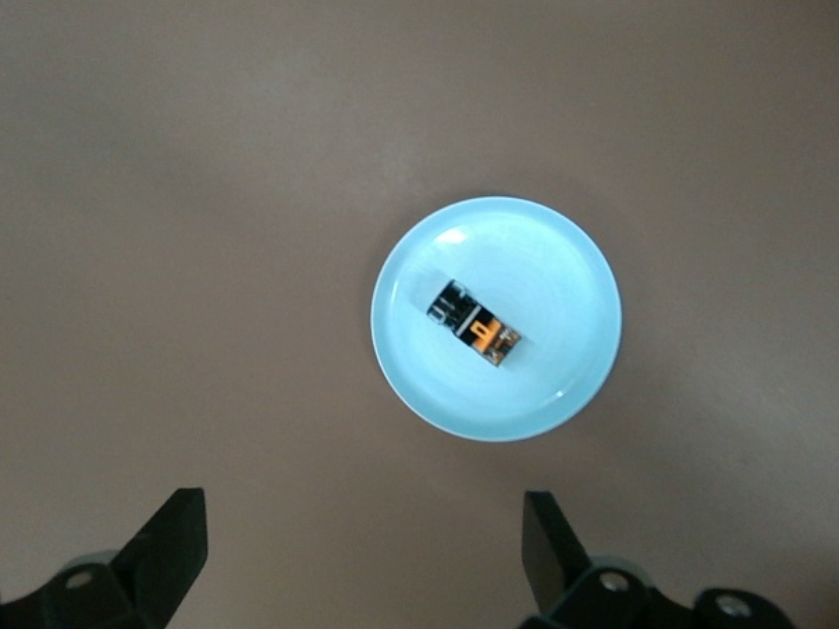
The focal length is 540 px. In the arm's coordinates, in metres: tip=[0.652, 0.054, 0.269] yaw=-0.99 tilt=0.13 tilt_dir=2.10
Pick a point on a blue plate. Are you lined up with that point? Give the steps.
Blue plate: at (561, 365)
Going straight down, the gripper lands at: (429, 366)
Offset right in the picture ≈ 0.102 m
Offset up in the picture ≈ 0.000 m
Picture right, in the arm's axes = (cos(yaw), sin(yaw)) = (cos(-0.99), sin(-0.99)) = (0.549, -0.836)
Picture up, in the arm's axes = (-sin(yaw), cos(yaw)) = (0.836, 0.549)
Move = offset right * picture right + offset up * picture up = 0.102 * (0.549, -0.836) + 0.000 * (0.836, 0.549) = (0.056, -0.085) m
New position = tip + move = (0.652, 0.054) + (0.056, -0.085) = (0.708, -0.031) m
Distance to move = sqrt(0.056^2 + (-0.085)^2) = 0.102 m
Lined up (within 0.02 m)? 0.102 >= 0.02, so no
